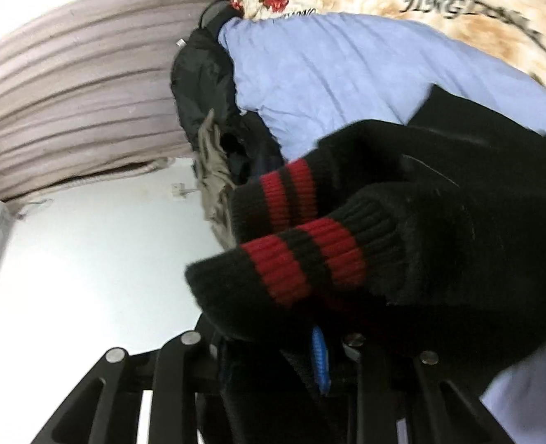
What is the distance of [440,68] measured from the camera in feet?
0.770

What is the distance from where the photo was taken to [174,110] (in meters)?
1.379

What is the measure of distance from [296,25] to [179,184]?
1.248m

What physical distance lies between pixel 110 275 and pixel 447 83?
1336 millimetres

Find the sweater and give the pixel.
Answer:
(477, 243)

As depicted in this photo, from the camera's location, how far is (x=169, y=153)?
158.3cm

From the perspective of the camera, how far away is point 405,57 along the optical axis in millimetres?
277

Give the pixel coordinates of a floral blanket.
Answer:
[457, 16]

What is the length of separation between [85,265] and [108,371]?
1.306 meters

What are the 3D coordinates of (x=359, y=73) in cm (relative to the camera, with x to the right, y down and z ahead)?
(15.0, -26.0, 36.5)

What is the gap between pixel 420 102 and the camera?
28.0 centimetres

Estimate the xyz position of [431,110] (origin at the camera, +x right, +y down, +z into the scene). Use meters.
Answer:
(0.206, -0.147, 0.258)

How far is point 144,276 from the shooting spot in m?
1.047

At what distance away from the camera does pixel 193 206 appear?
141.7cm

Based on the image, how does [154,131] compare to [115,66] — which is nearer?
[115,66]

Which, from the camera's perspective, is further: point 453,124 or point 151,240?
point 151,240

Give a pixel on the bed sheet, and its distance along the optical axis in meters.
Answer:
(333, 78), 0.424 meters

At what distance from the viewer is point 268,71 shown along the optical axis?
62.9cm

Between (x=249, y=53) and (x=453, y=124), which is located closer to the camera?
(x=453, y=124)

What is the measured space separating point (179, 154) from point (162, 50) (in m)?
0.738
